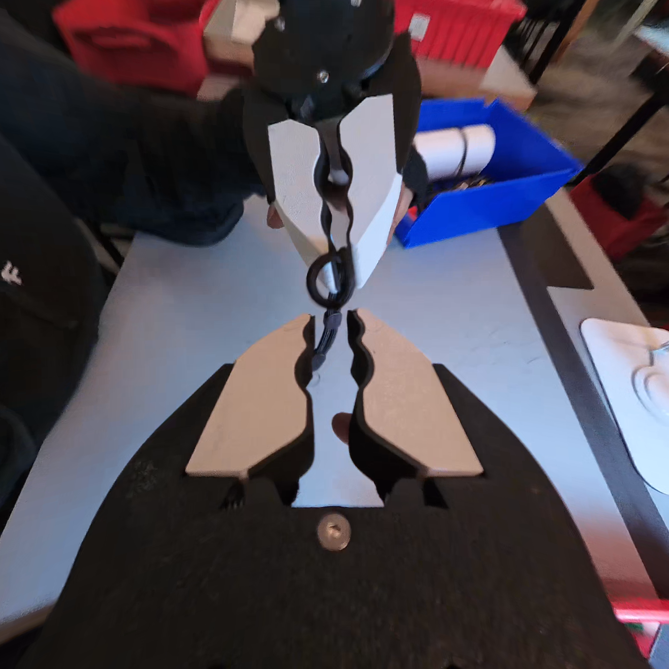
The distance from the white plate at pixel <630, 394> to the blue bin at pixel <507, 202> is 31 centimetres.
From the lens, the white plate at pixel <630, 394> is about 36 centimetres away.
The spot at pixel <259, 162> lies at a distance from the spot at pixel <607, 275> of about 60 centimetres.
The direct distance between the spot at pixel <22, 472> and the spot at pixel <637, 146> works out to 415 centimetres.
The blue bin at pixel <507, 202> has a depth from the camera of 42 centimetres.
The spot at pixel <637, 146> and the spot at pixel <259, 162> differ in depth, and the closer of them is the spot at pixel <259, 162>.
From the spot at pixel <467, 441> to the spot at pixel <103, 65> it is 96 centimetres.
